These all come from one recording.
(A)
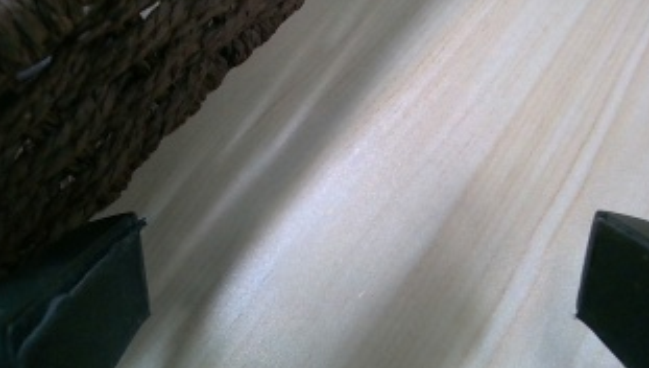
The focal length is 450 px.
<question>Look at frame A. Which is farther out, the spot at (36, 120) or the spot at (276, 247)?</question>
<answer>the spot at (276, 247)</answer>
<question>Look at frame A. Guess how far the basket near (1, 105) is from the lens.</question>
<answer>8 cm</answer>
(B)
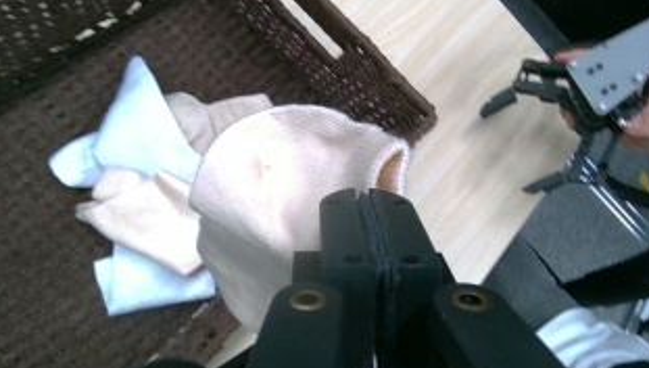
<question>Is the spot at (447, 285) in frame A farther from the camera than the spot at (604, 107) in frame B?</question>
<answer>no</answer>
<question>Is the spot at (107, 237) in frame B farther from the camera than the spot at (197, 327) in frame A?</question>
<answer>yes</answer>
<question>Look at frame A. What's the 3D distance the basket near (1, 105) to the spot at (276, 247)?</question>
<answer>7 cm</answer>
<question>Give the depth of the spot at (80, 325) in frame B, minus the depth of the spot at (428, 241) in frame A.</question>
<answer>22 cm</answer>
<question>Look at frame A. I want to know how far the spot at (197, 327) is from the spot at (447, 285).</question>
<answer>6 cm</answer>
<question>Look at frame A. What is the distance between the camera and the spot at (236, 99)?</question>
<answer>13 cm</answer>
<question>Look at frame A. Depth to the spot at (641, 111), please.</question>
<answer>14 cm</answer>
